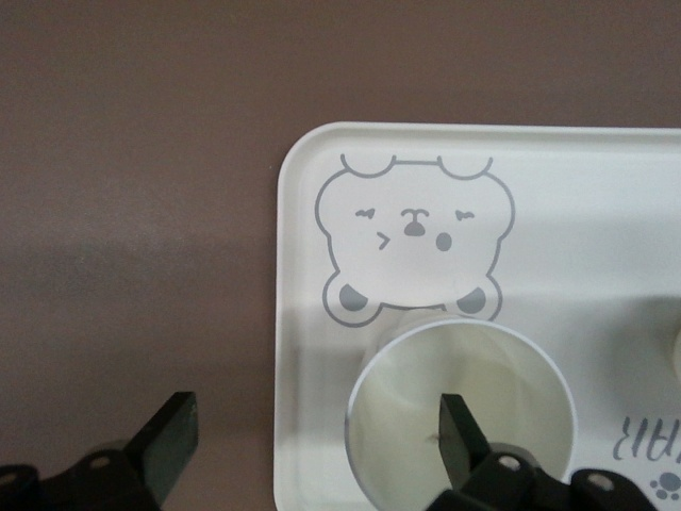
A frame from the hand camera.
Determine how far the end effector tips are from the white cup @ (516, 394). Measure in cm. 9.6
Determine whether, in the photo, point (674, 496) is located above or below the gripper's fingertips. below
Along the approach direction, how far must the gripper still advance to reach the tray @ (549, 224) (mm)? 58
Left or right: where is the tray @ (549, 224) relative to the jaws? right
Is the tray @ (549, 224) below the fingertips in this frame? no
